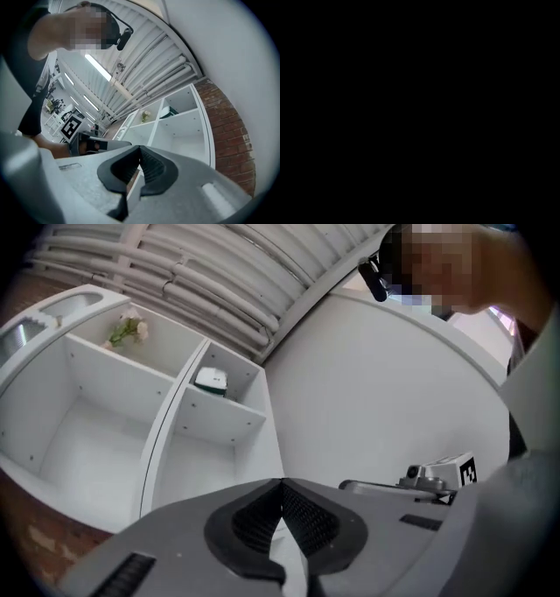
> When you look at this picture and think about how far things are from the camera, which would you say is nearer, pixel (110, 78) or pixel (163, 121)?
Pretty sure it's pixel (163, 121).
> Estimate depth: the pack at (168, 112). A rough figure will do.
Its depth is about 39 centimetres.
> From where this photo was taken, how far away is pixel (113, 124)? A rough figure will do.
I'd say 356 centimetres.
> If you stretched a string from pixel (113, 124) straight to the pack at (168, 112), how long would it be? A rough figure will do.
Roughly 365 centimetres.
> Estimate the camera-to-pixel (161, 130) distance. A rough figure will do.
I'd say 45 centimetres.
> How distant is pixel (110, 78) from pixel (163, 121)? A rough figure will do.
Straight line: 174 centimetres.
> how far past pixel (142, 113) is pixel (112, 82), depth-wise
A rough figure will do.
Roughly 101 centimetres farther from the camera.
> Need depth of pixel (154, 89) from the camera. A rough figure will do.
It's 131 centimetres away.
